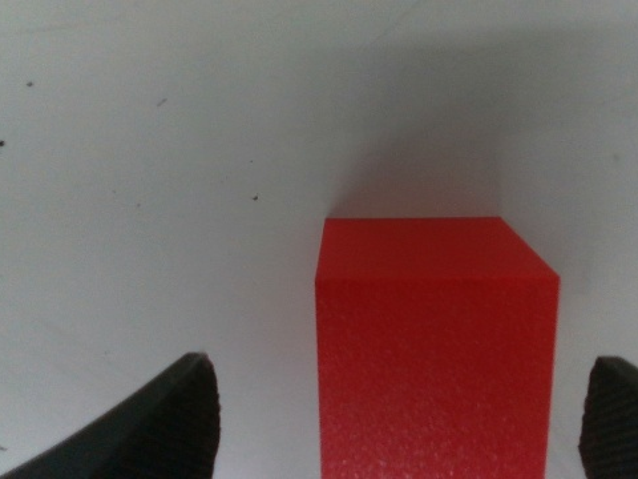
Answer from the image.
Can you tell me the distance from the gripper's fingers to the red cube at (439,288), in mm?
24 mm.
